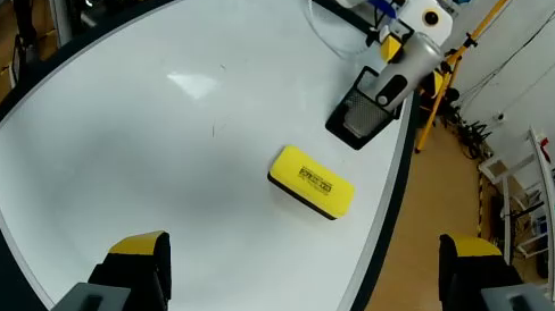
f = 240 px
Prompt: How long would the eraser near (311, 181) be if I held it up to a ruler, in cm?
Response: 11.4

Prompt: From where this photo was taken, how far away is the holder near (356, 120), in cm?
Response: 35.6

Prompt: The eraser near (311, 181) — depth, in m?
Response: 0.294

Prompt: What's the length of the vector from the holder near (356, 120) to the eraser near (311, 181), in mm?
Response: 122

